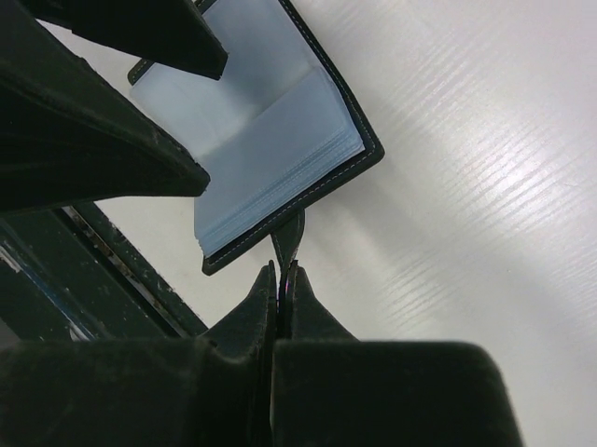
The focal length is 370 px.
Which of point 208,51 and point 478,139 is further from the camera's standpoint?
point 478,139

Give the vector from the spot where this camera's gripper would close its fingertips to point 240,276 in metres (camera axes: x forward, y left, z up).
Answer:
(0.099, 0.035, -0.015)

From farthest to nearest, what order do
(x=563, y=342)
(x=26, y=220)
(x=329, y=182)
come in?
(x=26, y=220) > (x=563, y=342) > (x=329, y=182)

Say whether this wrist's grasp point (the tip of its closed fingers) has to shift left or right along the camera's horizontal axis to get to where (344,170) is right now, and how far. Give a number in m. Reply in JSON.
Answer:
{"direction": "right", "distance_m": 0.024}

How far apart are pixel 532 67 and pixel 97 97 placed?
0.190 metres

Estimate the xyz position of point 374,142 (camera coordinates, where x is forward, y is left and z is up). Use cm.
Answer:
(14.8, -3.0, 3.4)

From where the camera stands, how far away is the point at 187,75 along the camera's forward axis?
0.206 metres

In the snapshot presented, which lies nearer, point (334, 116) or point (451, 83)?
point (334, 116)

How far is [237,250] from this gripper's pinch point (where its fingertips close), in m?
0.034

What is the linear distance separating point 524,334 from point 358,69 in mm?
181

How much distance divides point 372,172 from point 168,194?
11.9 centimetres

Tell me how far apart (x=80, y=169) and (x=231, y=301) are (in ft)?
0.542

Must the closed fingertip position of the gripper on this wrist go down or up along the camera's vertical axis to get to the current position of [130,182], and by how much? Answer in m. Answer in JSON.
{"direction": "up", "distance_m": 0.034}

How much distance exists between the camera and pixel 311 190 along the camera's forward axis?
0.155 meters

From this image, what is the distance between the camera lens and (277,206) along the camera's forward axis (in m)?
0.163

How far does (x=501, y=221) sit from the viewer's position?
0.654 feet

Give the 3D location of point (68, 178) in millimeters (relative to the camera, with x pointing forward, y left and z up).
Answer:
(109, 70, 14)

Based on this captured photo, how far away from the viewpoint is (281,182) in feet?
0.537

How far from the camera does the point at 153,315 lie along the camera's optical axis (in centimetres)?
28.2

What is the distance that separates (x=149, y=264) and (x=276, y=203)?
0.151 meters

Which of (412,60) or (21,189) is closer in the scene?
(21,189)

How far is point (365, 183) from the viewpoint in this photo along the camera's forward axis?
0.211 meters

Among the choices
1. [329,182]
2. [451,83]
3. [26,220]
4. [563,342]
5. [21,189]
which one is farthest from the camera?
[26,220]

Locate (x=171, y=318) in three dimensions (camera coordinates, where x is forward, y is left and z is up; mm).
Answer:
(277, 99, -70)

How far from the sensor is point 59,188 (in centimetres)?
11.0

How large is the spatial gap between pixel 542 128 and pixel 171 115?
20.2 centimetres

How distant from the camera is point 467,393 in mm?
31
